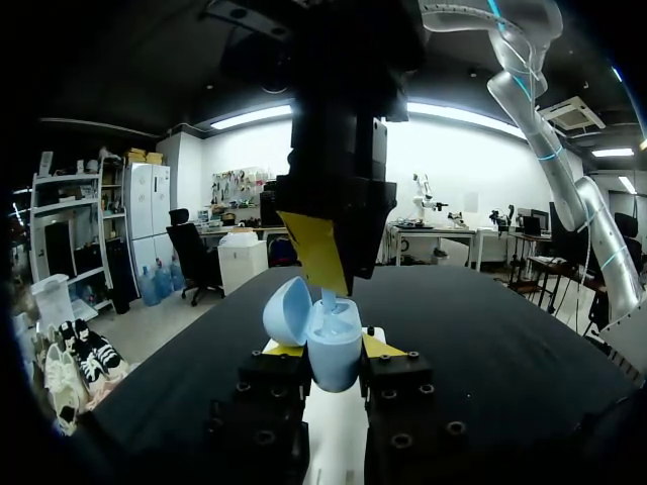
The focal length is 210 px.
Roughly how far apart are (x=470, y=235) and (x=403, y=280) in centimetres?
214.8

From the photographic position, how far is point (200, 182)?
314.9 cm

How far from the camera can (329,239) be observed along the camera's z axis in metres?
0.068

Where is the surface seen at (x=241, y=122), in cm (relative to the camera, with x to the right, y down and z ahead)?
(-151.3, -205.3, 260.7)

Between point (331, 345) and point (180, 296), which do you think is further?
point (180, 296)

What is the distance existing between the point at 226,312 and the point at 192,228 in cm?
192.2

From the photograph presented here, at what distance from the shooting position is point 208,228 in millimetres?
2852

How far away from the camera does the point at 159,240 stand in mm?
2347

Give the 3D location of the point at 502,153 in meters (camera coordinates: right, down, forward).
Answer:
(2.804, -1.731, 2.517)

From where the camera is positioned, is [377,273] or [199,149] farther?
[199,149]

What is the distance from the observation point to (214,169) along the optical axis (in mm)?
3103

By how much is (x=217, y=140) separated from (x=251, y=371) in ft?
13.792

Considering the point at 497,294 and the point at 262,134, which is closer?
the point at 497,294

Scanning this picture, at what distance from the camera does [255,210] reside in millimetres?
3099

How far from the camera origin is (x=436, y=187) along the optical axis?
109.29 inches

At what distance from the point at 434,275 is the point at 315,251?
0.571 metres

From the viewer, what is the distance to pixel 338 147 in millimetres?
63
